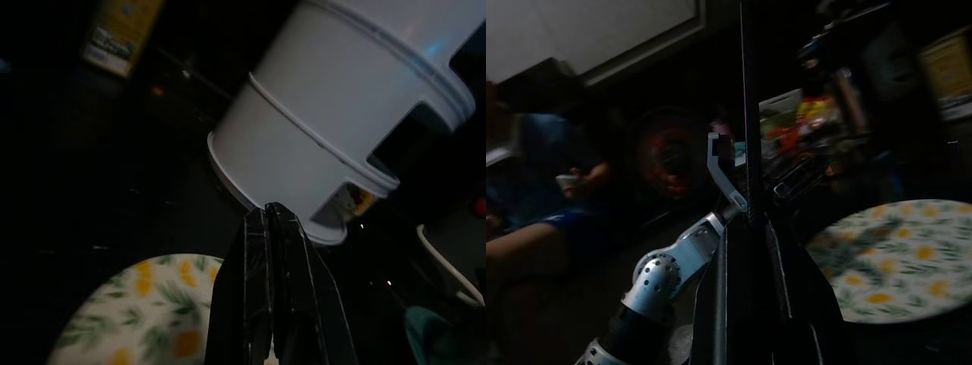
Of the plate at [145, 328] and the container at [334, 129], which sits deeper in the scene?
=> That's the container.
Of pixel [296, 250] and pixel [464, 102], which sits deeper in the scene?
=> That's pixel [464, 102].
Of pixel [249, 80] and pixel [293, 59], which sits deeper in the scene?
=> That's pixel [249, 80].
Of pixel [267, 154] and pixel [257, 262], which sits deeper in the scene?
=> That's pixel [267, 154].
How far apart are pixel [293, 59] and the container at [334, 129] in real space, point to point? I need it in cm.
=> Looks like 9.2 cm.
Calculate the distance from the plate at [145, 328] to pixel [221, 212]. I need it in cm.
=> It's about 15.7 cm.
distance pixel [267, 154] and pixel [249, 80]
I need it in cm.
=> That's roughly 10.7 cm.
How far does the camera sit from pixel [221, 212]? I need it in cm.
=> It's about 31.9 cm away.
